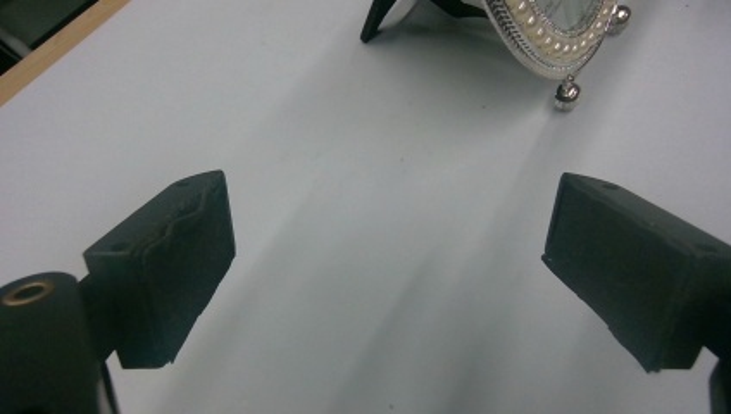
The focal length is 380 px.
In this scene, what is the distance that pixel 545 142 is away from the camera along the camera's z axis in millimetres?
165

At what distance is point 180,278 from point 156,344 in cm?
1.2

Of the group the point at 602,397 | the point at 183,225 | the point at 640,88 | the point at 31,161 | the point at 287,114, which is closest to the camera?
the point at 183,225

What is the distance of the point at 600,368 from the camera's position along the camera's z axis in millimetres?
119

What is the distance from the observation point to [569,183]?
8.5cm

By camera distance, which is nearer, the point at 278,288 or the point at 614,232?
the point at 614,232

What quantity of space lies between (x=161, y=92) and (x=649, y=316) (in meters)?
0.28

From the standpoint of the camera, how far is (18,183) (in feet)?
0.76

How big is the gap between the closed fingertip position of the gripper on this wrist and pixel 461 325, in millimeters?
62

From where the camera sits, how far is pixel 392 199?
167 mm

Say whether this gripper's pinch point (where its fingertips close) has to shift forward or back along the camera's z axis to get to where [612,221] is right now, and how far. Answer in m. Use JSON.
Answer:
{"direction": "back", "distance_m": 0.032}

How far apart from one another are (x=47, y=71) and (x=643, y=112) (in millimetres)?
403

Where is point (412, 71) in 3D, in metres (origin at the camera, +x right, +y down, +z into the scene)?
(0.026, -0.074, 0.205)

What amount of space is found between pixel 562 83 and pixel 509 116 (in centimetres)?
2.6

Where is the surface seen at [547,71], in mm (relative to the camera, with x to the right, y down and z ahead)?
(73, -54, 149)

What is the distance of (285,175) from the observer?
0.615 ft

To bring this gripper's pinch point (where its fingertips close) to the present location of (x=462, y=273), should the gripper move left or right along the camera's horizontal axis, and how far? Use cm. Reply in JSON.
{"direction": "right", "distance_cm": 3.3}

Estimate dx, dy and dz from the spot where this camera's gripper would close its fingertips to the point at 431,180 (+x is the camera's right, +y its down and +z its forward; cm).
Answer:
(2.5, -0.7, 6.0)

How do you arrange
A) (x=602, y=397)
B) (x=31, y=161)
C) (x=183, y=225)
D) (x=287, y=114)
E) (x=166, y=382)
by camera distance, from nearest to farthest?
1. (x=183, y=225)
2. (x=602, y=397)
3. (x=166, y=382)
4. (x=287, y=114)
5. (x=31, y=161)

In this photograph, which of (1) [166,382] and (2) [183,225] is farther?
(1) [166,382]

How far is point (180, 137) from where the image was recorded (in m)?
0.22

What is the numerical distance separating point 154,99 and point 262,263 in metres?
0.15

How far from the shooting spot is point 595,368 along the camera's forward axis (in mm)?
119

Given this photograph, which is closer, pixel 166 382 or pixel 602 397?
pixel 602 397

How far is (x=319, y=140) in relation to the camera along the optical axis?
0.19 meters

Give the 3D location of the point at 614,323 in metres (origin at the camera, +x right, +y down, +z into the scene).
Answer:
(0.051, 0.024, 0.076)

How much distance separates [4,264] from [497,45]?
28.7cm
